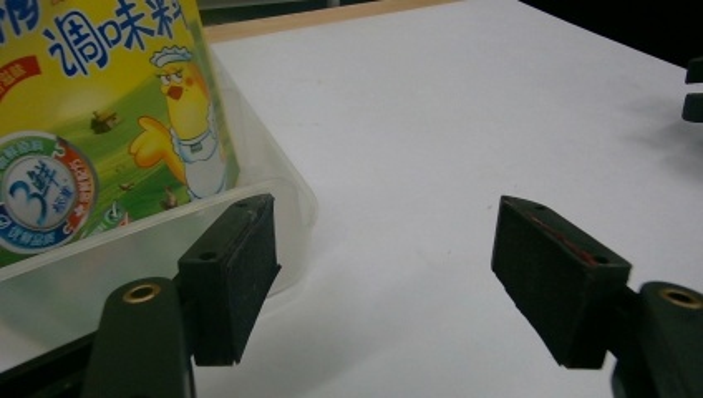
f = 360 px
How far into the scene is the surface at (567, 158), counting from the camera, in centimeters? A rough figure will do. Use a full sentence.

The surface at (567, 158) lies at roughly 30 centimeters from the camera.

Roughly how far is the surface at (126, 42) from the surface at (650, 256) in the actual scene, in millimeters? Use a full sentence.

Taking depth into account, the surface at (126, 42) and the surface at (650, 256) are 319 millimeters apart.

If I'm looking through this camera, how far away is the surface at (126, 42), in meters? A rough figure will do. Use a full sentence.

From the lens, the surface at (126, 42) is about 0.14 meters away.

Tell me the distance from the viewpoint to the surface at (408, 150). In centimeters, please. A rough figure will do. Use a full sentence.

In camera coordinates, the surface at (408, 150) has a depth of 29 centimeters.

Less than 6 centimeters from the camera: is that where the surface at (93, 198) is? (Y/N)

N.

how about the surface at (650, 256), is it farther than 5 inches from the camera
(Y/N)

Y.

